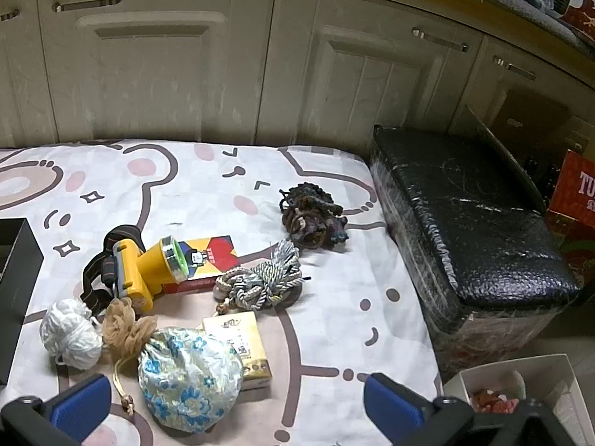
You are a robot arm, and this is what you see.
Real dimensions only: which is smaller, the blue floral pouch or the white yarn ball?
the white yarn ball

To reach the blue floral pouch, which way would the white yarn ball need to slide across the image, right or left?
right

